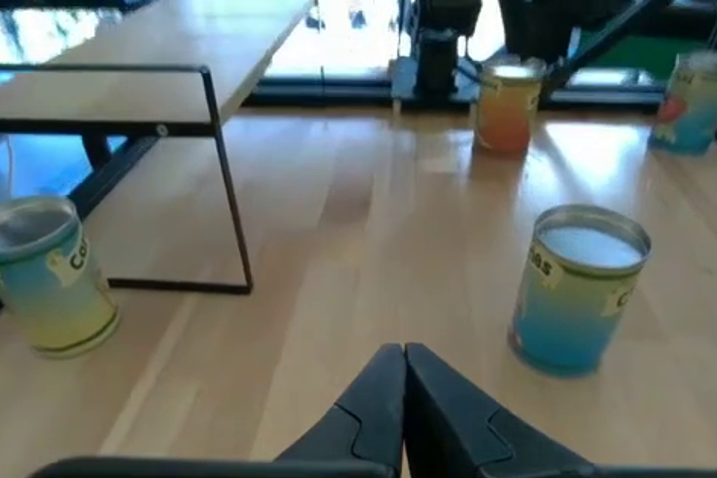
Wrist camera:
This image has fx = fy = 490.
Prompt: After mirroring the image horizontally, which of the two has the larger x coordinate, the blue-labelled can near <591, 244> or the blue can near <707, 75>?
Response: the blue-labelled can

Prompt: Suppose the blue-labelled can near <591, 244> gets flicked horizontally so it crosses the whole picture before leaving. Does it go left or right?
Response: left

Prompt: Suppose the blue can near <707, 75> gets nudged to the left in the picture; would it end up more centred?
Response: yes

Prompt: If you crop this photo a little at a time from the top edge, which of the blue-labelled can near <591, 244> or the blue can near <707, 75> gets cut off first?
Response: the blue can

